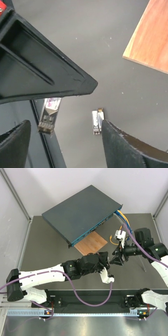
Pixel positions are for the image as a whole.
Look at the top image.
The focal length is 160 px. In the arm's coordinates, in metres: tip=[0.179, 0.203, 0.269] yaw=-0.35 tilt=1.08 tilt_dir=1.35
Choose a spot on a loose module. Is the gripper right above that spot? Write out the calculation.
Loose module: pixel (96, 121)
Where the gripper would land: (91, 129)
Error right in the picture ≈ 0.013 m
Error up in the picture ≈ 0.017 m
Picture right, in the arm's axes = (cos(yaw), sin(yaw)) = (cos(-0.35), sin(-0.35)) = (0.939, -0.343)
Picture up, in the arm's axes = (-sin(yaw), cos(yaw)) = (0.343, 0.939)
Move = error right * picture right + error up * picture up = 0.013 * (0.939, -0.343) + 0.017 * (0.343, 0.939) = (0.018, 0.012) m
Target = tip + move = (0.179, 0.203) + (0.018, 0.012) = (0.197, 0.215) m
Length of the move = sqrt(0.018^2 + 0.012^2) = 0.022 m
Lined up (within 0.02 m)? 0.022 >= 0.02, so no
